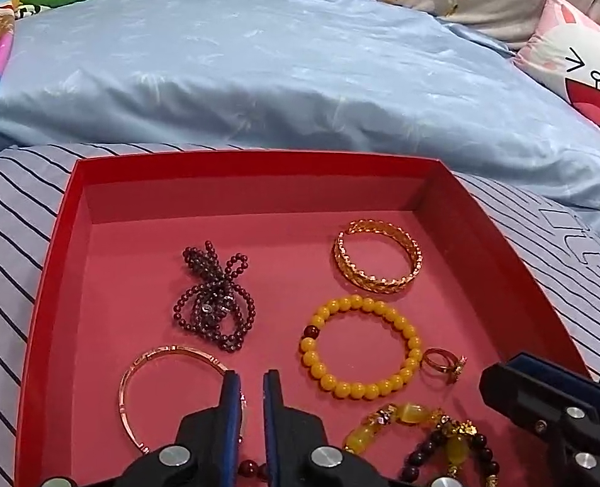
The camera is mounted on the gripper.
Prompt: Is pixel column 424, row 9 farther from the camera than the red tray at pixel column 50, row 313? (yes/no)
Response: Yes

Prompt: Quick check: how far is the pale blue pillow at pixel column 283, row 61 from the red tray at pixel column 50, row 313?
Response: 36.9 centimetres

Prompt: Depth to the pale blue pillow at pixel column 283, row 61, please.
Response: 40.5 centimetres

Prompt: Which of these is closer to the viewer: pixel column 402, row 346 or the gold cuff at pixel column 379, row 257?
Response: Pixel column 402, row 346

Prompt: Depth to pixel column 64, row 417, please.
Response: 12.7 centimetres

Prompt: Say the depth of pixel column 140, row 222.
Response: 22.6 centimetres

